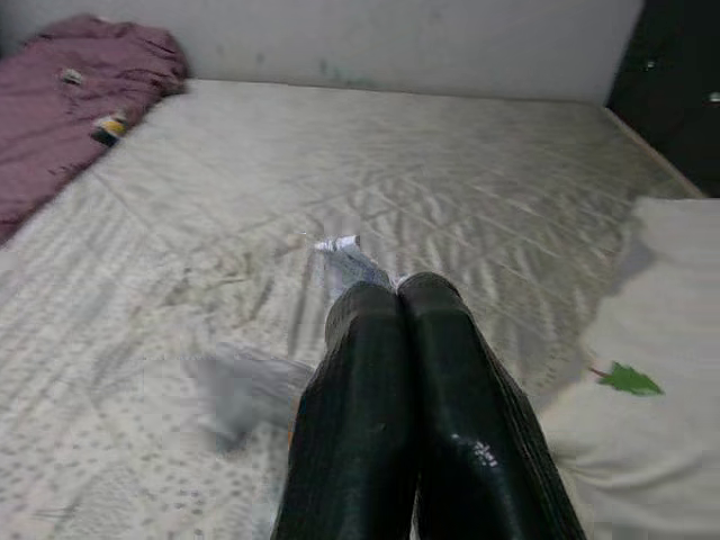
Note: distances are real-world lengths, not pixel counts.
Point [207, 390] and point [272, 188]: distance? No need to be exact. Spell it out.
Four hundred sixty-two millimetres.
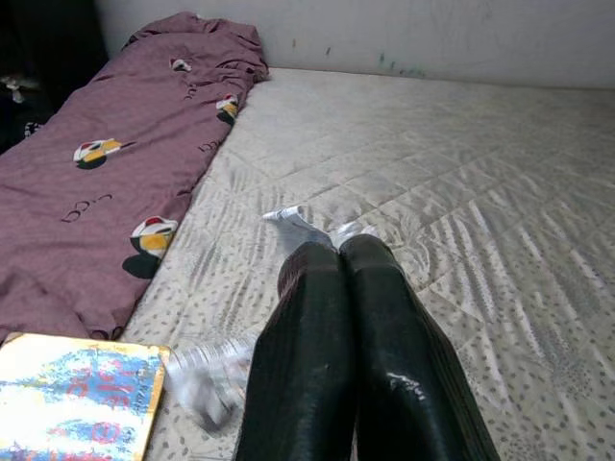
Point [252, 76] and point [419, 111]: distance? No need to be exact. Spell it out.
Five hundred eight millimetres.
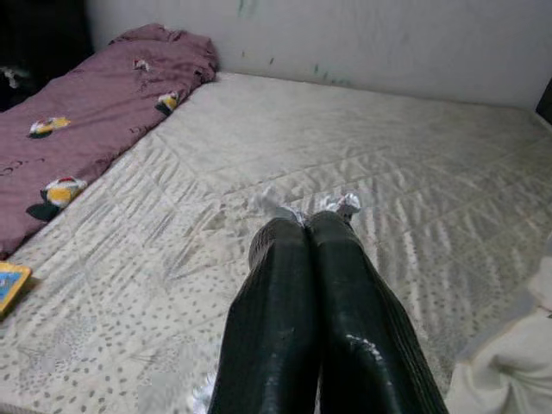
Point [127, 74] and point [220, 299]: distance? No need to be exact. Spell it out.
Nine hundred eighty-seven millimetres.
